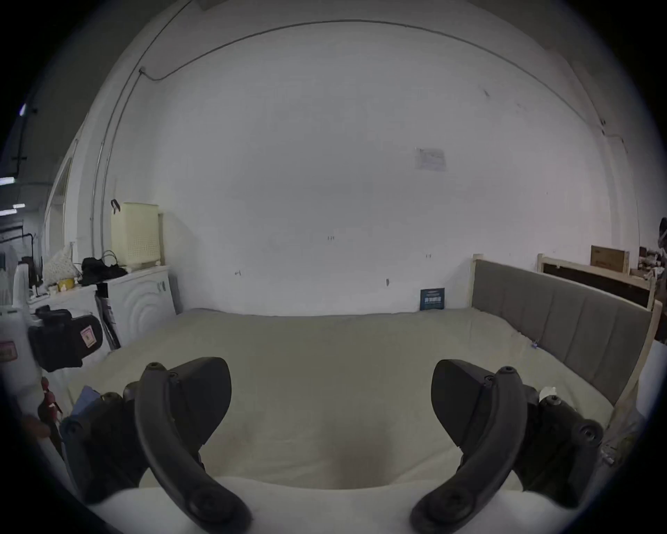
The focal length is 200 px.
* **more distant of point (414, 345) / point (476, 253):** Point (476, 253).
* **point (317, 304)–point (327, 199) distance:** 0.642m.
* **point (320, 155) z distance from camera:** 1.089m.
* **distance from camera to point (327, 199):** 1.131m.
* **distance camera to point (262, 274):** 1.217m.
